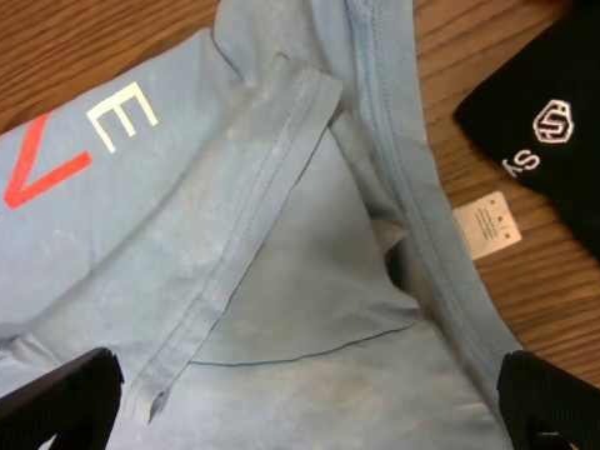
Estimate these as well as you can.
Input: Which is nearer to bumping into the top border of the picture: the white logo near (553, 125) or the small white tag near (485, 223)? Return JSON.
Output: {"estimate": "the white logo"}
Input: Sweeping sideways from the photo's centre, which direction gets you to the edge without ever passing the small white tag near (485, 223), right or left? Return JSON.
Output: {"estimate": "left"}
